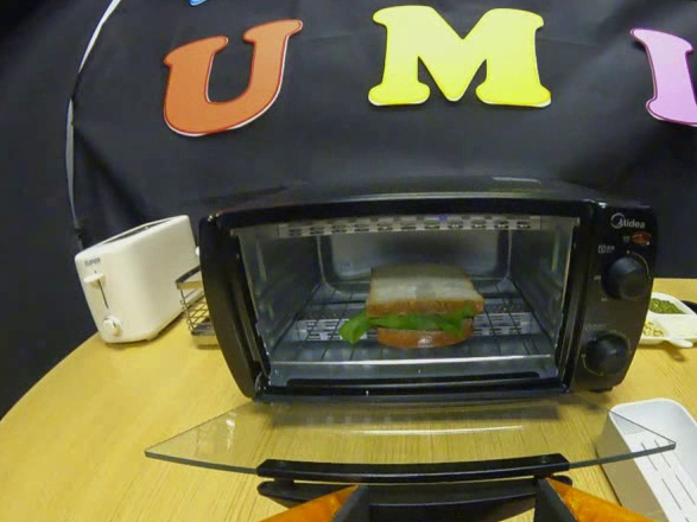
Query: How far away from the viewer does the small divided dish at (678, 318) sit? Answer in a sentence.
Result: It's 0.339 m away.
Query: How far away from the viewer does the point at (280, 377) sit? Answer in a sentence.
Result: It's 0.315 m away.
Query: How far away from the viewer does the point at (387, 134) sit? Answer in a sentence.
Result: It's 0.669 m away.
Query: How far away from the viewer does the point at (477, 347) sit? Answer in a sentence.
Result: It's 0.300 m away.
Query: How far away from the viewer does the point at (368, 382) sit? Answer in a sentence.
Result: It's 0.295 m away.
Query: How far away from the viewer does the point at (362, 135) sit? Answer in a sentence.
Result: It's 0.677 m away.
Query: Measure how far the point at (362, 135) and the small divided dish at (678, 318) are from each other. Answer in a sentence.
Result: They're about 0.617 m apart.
Query: What's the length of the vector from the point at (380, 519) to the point at (280, 377)? Tell me briefly.
Result: Best guess: 0.209 m.
